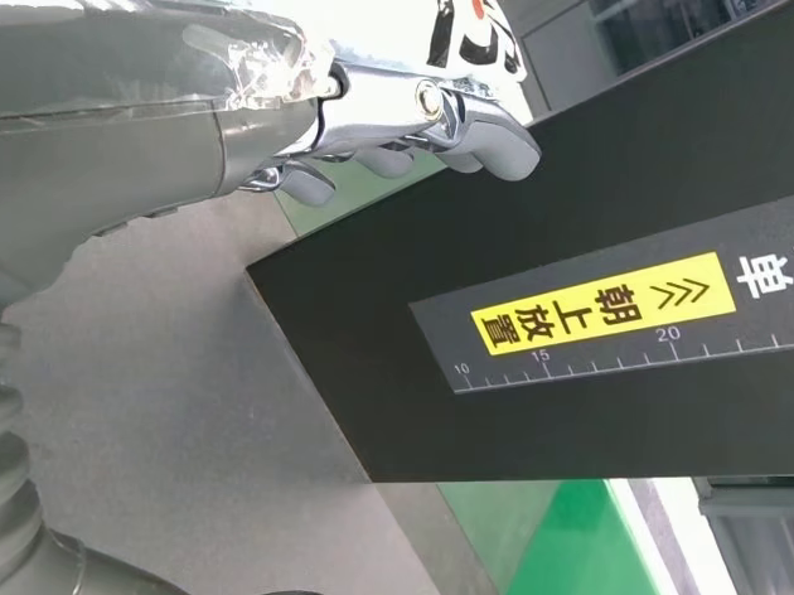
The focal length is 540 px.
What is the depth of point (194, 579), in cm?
21.0
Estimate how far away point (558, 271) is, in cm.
17.6
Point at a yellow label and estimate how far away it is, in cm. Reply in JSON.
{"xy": [672, 293], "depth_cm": 15.9}
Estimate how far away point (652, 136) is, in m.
0.14
